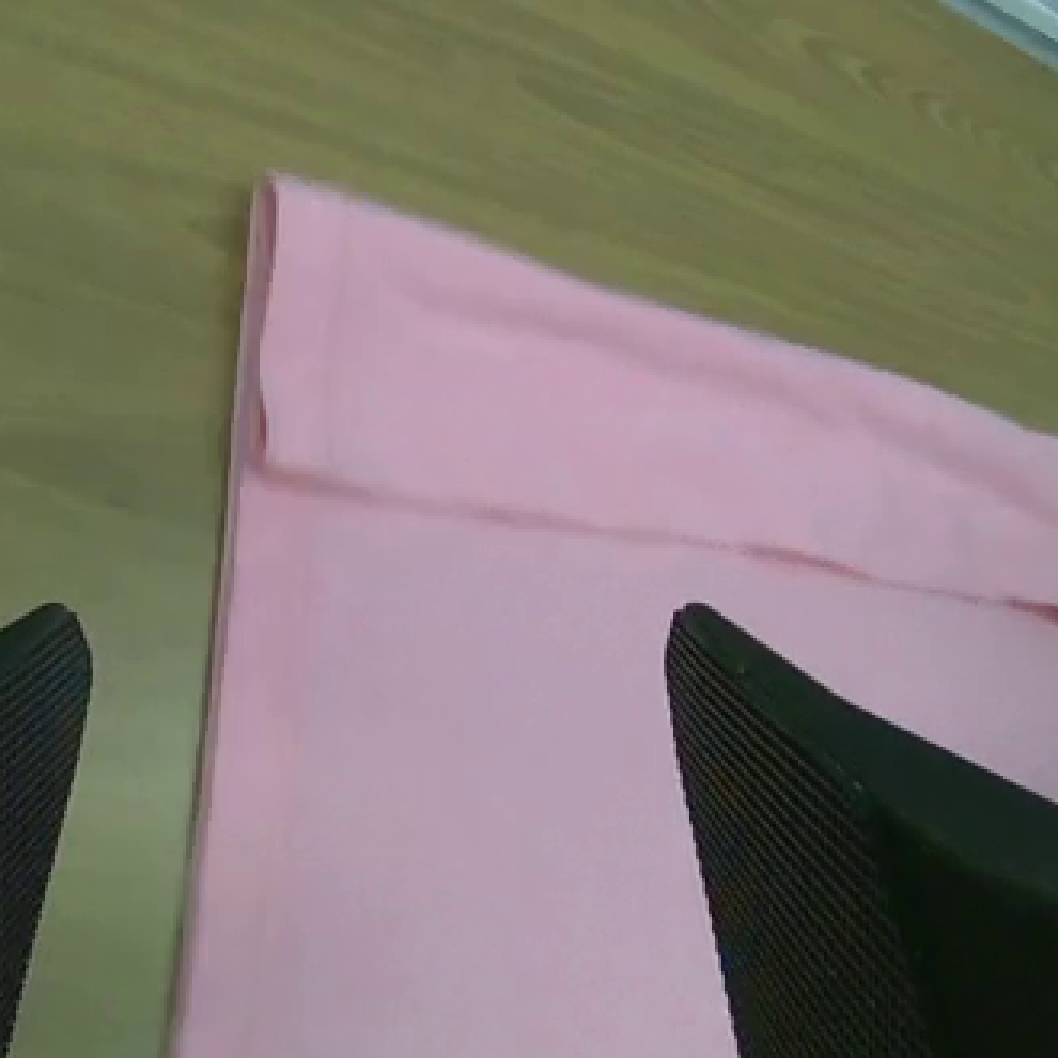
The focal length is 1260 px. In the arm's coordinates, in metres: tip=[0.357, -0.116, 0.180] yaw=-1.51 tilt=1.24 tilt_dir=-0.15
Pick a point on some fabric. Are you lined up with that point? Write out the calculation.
Fabric: at (453, 1008)
Going straight down, the gripper lands at: (8, 735)
Error right in the image ≈ 0.122 m
Error up in the image ≈ -0.066 m
Image right, in the arm's axes = (cos(yaw), sin(yaw)) = (cos(-1.51), sin(-1.51)) = (0.061, -0.998)
Image up, in the arm's axes = (-sin(yaw), cos(yaw)) = (0.998, 0.061)
Move = error right · image right + error up · image up = 0.122 · (0.061, -0.998) + (-0.066) · (0.998, 0.061) = (-0.058, -0.126) m
New position = tip + move = (0.357, -0.116) + (-0.058, -0.126) = (0.299, -0.242) m
Length of the move = √((-0.058)² + (-0.126)²) = 0.139 m
Lined up (within 0.02 m)? 0.139 ≥ 0.02, so no
